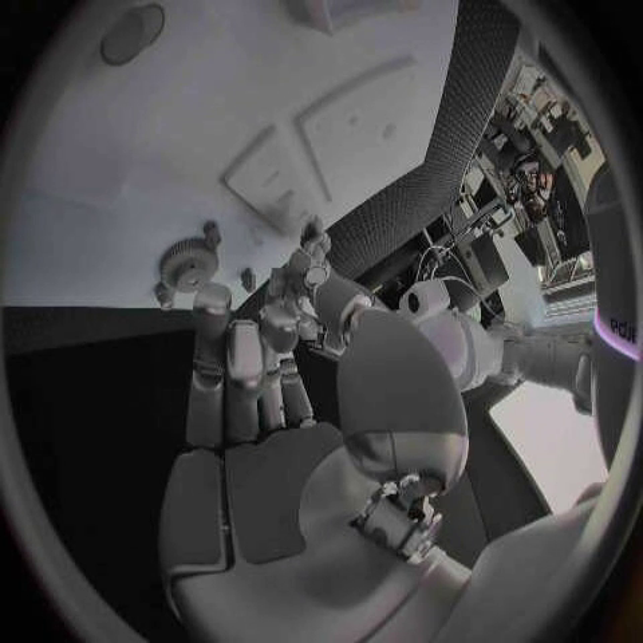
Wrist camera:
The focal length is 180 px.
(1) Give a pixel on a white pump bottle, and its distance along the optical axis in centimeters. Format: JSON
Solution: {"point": null, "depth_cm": null}
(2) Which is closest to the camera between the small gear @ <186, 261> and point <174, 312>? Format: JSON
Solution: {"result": "small gear @ <186, 261>"}
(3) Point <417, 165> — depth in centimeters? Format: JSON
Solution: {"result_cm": 20.9}
